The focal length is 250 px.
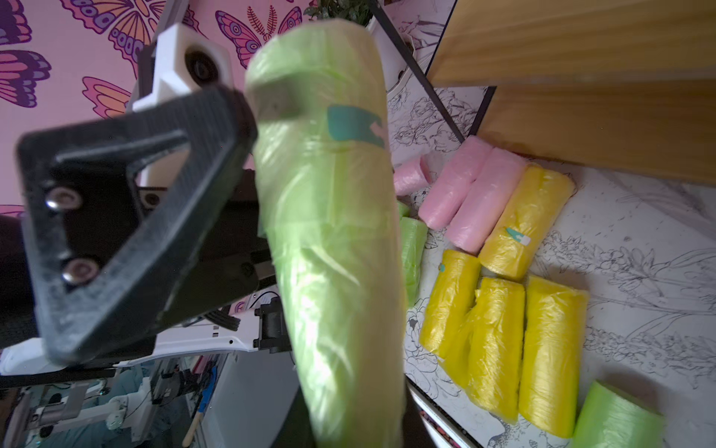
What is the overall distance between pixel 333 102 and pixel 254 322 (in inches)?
17.48

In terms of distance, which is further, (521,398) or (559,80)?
(521,398)

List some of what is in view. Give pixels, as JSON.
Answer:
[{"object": "green roll", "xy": [329, 232]}]

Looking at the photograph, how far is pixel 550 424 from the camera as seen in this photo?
257mm

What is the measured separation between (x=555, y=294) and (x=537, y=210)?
0.091 m

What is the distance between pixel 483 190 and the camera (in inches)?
13.93

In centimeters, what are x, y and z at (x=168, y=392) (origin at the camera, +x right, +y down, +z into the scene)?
(-72.6, 63.9, 99.6)

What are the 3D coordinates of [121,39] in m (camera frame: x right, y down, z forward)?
(-0.423, -0.309, 0.461)

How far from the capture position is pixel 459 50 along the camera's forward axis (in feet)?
0.919

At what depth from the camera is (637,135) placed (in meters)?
0.288

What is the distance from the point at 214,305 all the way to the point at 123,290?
0.049m

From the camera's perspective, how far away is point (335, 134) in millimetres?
72

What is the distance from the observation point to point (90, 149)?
6.7 centimetres

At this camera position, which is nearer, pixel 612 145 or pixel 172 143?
pixel 172 143

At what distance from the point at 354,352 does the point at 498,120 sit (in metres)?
0.442

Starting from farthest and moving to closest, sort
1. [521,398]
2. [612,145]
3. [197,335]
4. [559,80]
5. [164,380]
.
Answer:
[164,380] → [197,335] → [612,145] → [521,398] → [559,80]

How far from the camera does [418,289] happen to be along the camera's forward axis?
42.5 cm

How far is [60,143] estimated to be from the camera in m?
0.069
